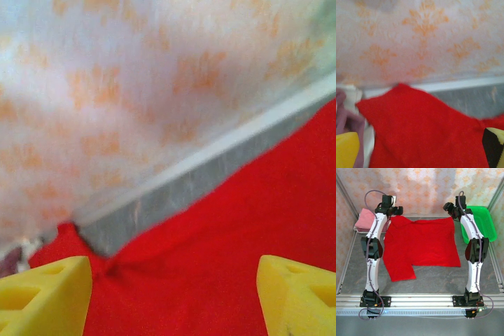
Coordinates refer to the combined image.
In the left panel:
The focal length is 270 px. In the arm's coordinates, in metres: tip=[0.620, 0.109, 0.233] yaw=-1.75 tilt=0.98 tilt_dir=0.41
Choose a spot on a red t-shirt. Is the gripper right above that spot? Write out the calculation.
Red t-shirt: at (261, 211)
Going straight down, the gripper lands at: (319, 258)
Offset right in the image ≈ -0.048 m
Offset up in the image ≈ 0.047 m
Image right, in the arm's axes = (cos(yaw), sin(yaw)) = (cos(-1.75), sin(-1.75)) = (-0.178, -0.984)
Image up, in the arm's axes = (-sin(yaw), cos(yaw)) = (0.984, -0.178)
Move = offset right · image right + offset up · image up = -0.048 · (-0.178, -0.984) + 0.047 · (0.984, -0.178) = (0.055, 0.039) m
Target = tip + move = (0.620, 0.109) + (0.055, 0.039) = (0.675, 0.148) m
Length of the move = √(0.055² + 0.039²) = 0.067 m
Lined up (within 0.02 m)? 0.067 ≥ 0.02, so no
